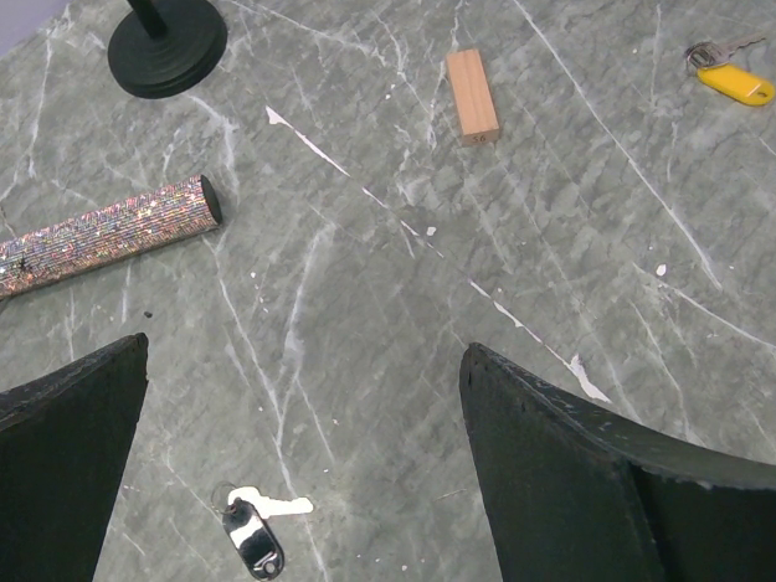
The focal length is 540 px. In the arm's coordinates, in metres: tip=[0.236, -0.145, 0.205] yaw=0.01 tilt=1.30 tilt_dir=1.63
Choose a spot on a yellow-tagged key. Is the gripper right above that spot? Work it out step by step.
Yellow-tagged key: pixel (725, 78)
Spot straight below the gripper: (379, 442)
Offset right in the image ~ 0.244 m
Offset up in the image ~ 0.231 m
Image right, in the arm's axes = (cos(yaw), sin(yaw)) = (cos(0.01), sin(0.01)) = (1.000, 0.010)
Image up, in the arm's axes = (-sin(yaw), cos(yaw)) = (-0.010, 1.000)
Move = offset right * image right + offset up * image up = 0.244 * (1.000, 0.010) + 0.231 * (-0.010, 1.000) = (0.242, 0.233) m
Target = tip + move = (0.236, -0.145) + (0.242, 0.233) = (0.478, 0.088) m
Length of the move = sqrt(0.242**2 + 0.233**2) = 0.336 m
Lined up (within 0.02 m)? 0.336 >= 0.02, so no
